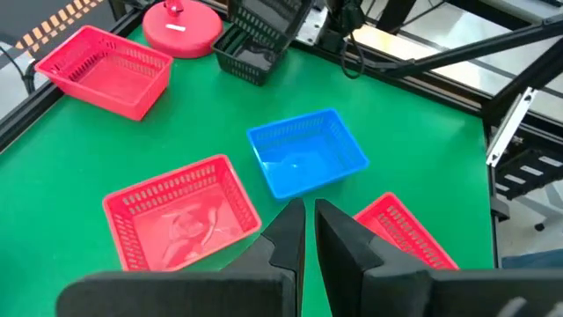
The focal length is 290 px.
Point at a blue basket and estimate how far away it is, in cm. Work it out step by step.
Position in the image: (308, 151)
Opposite edges: (262, 167), (349, 132)
Apparent size = sqrt((349 - 262)^2 + (167 - 132)^2) = 94 px
True size ≈ 14.4 cm
Distance from the camera = focal length * true size / apparent size = 290 * 14.4 / 94 = 44.4 cm
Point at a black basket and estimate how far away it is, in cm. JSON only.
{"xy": [243, 64], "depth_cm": 48.6}
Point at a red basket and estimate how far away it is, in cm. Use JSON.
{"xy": [106, 70], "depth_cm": 47.4}
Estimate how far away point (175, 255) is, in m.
0.357
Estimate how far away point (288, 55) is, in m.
0.580
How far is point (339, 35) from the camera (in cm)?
55.4
